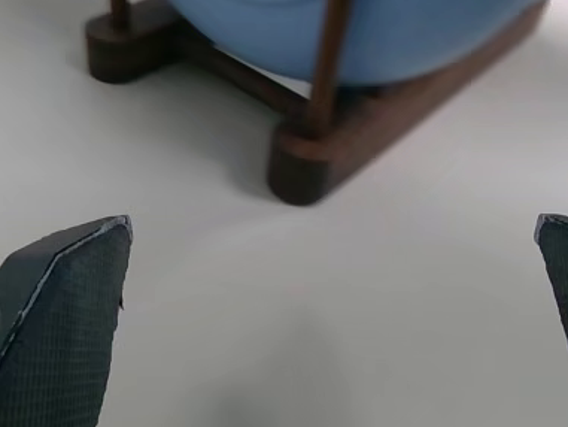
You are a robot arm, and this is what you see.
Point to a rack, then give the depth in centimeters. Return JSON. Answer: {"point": [400, 115], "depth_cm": 21.8}
